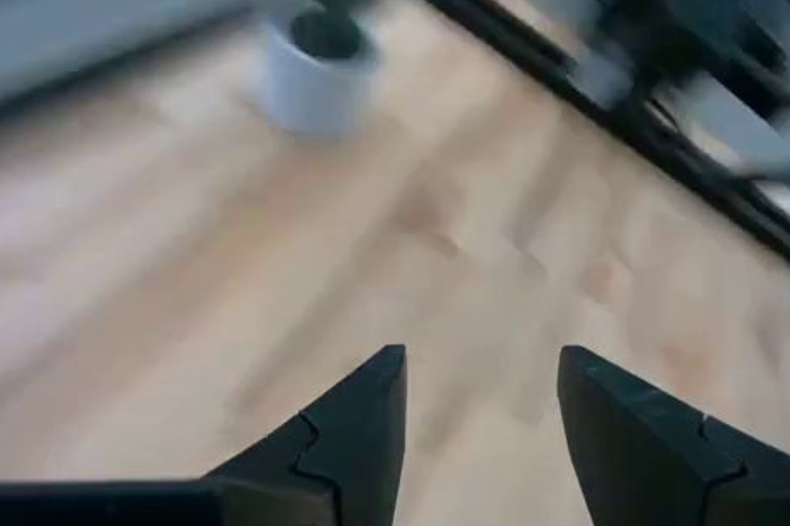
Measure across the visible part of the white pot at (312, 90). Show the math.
Real size ~ 8.5 cm
Edges: (265, 59), (371, 83)
Size in pixels = sqrt((371 - 265)**2 + (83 - 59)**2) = 109 px
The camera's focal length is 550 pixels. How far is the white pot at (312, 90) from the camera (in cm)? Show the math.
Depth = focal length * real size / size in pixels = 550 * 8.5 / 109 = 42.9 cm
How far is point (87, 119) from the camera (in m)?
0.38
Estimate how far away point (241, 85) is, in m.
0.47
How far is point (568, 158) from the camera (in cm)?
60.8
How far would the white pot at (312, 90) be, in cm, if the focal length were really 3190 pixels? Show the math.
Depth = focal length * real size / size in pixels = 3190 * 8.5 / 109 = 248.8 cm
